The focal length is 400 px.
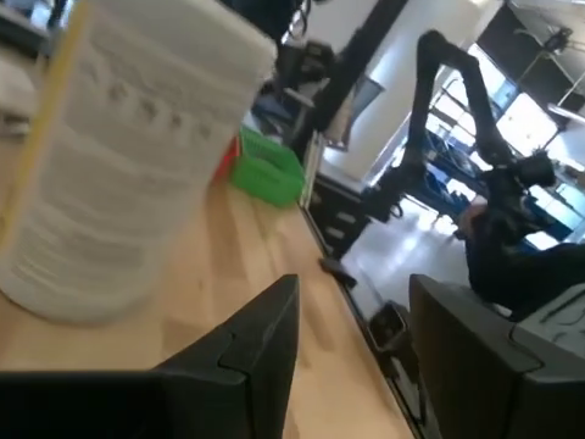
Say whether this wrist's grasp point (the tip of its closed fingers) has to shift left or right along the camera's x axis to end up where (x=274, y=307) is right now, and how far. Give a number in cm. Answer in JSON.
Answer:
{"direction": "left", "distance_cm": 2.3}

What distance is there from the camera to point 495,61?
174.80 inches

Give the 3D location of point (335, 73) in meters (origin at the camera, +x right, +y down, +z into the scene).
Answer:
(0.077, -0.254, 0.687)

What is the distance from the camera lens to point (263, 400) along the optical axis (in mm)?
66

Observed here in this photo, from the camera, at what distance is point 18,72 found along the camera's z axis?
0.529m

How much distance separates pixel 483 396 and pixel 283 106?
70.8 centimetres

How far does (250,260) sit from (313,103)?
383mm

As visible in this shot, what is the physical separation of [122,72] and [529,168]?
31.44 inches

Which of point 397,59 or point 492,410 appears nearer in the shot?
point 492,410

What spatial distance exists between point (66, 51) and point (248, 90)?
88 mm

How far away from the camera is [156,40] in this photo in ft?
0.625

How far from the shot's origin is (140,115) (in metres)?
0.207

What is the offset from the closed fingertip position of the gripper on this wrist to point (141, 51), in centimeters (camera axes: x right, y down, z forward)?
(-8.9, -9.9, 8.3)

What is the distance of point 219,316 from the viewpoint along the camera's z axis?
1.145ft

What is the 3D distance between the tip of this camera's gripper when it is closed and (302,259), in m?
0.416

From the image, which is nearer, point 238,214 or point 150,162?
point 150,162

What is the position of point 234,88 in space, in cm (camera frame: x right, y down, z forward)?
(-3.1, -7.2, 22.1)

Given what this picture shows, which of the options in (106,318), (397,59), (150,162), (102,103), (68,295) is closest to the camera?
(102,103)

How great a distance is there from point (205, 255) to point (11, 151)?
200 mm

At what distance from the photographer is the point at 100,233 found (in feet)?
0.778

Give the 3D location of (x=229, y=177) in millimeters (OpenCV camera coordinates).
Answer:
(-93, -63, 606)

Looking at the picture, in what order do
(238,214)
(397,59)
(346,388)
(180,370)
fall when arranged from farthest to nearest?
(397,59) → (238,214) → (346,388) → (180,370)

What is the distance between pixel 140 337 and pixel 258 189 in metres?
0.346

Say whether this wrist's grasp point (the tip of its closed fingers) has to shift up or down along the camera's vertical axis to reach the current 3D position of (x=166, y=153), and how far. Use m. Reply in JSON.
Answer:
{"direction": "up", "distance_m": 0.057}

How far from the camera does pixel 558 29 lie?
4122mm

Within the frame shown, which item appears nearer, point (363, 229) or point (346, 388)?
point (346, 388)

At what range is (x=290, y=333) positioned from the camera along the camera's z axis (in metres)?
0.087
